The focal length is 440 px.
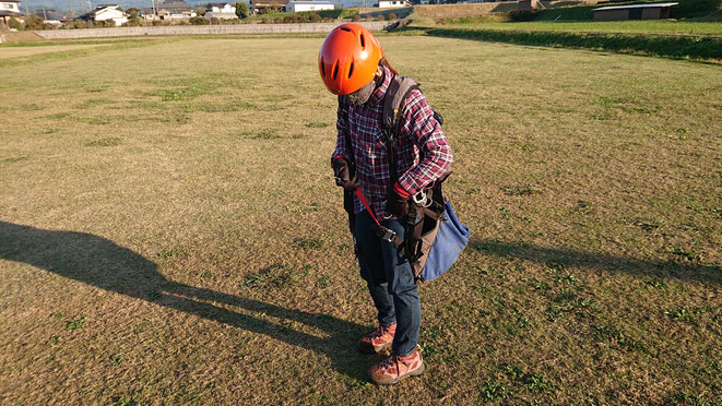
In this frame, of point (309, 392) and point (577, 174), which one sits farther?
point (577, 174)

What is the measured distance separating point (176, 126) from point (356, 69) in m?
8.96

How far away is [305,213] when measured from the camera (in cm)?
546

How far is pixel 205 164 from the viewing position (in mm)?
7402

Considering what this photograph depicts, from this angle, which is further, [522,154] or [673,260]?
[522,154]

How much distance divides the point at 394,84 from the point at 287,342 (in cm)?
202

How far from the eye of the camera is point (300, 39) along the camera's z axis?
152 feet

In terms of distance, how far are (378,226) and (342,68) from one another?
89 cm

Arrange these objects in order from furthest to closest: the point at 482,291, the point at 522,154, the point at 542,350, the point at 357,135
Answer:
the point at 522,154 > the point at 482,291 > the point at 542,350 > the point at 357,135

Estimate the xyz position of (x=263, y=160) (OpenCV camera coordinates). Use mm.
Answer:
(-1638, -709, 7480)

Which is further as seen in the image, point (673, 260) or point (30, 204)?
point (30, 204)

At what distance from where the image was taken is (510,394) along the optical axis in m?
2.71

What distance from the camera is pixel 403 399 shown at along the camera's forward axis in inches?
106

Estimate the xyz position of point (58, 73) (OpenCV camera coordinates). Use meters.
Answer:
(-13.98, -5.98, 20.52)

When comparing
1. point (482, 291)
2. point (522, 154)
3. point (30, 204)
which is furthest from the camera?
point (522, 154)

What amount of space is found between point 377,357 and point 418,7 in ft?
262

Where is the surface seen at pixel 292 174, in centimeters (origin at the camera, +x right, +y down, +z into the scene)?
(-106, -45, 686)

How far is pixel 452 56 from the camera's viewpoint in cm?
2345

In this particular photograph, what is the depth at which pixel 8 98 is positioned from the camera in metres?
14.1

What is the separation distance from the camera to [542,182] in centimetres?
618

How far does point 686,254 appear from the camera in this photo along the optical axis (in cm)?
418

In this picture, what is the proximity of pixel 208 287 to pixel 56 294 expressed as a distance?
130cm

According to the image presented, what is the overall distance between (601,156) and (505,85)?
7.71m
